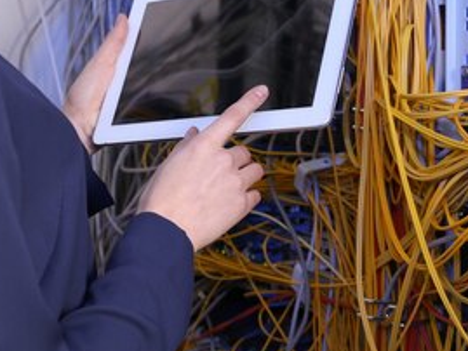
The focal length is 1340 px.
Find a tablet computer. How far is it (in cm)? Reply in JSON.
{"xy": [234, 51], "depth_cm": 136.8}
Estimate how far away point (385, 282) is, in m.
1.442
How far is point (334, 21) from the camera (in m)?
1.269
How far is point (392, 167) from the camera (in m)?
1.413
